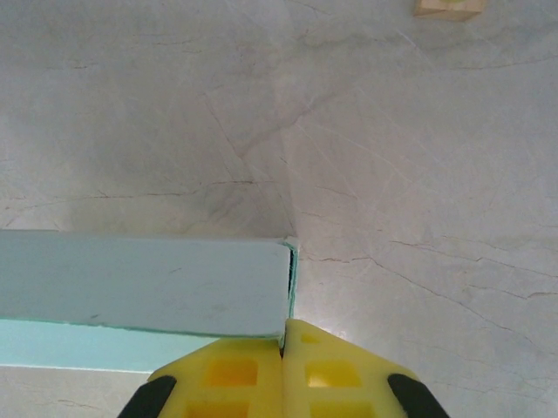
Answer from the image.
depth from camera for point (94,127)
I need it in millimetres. 214mm.
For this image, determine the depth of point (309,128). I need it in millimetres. 194mm.
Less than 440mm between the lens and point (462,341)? Yes.
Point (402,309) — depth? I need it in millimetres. 204mm.
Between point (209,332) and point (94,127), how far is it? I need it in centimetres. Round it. 19cm.
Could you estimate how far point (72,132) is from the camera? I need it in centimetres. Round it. 22cm.
